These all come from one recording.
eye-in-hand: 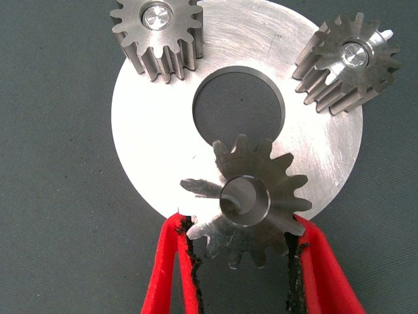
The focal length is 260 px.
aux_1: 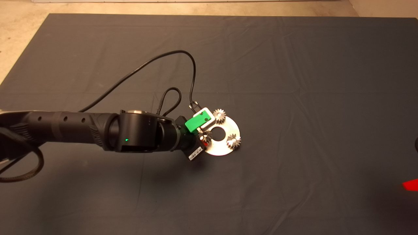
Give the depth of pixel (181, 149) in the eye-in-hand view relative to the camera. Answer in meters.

0.129 metres.

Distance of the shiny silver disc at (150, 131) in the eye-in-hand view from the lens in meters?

0.130 metres.

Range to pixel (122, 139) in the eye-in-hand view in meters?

0.129 metres.

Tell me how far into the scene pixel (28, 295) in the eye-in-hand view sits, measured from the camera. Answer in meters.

0.125 metres.

